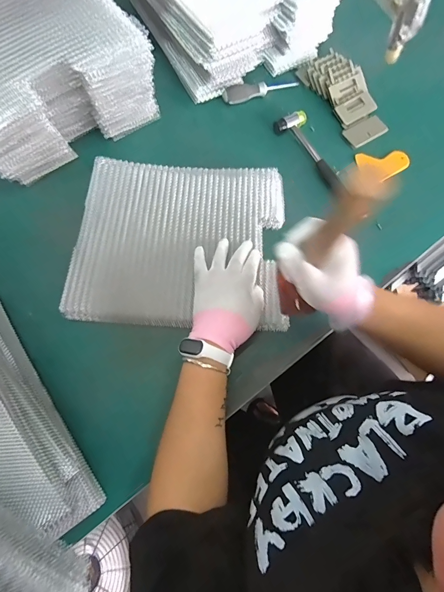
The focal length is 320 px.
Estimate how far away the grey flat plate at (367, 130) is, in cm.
60.4
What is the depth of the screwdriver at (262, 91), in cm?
62.1
